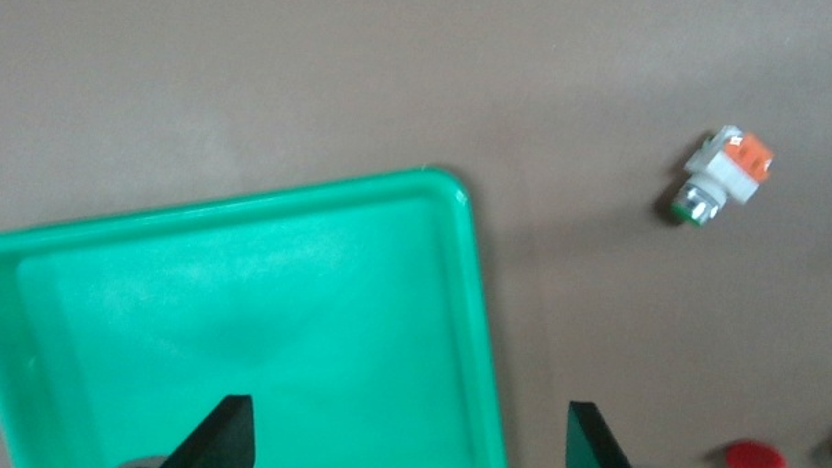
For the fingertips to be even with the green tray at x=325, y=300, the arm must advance 20.9 cm.
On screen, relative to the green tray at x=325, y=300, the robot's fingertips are lower.
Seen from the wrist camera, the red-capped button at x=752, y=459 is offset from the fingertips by 23.5 cm right.
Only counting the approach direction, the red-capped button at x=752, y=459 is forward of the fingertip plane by 21.2 cm.
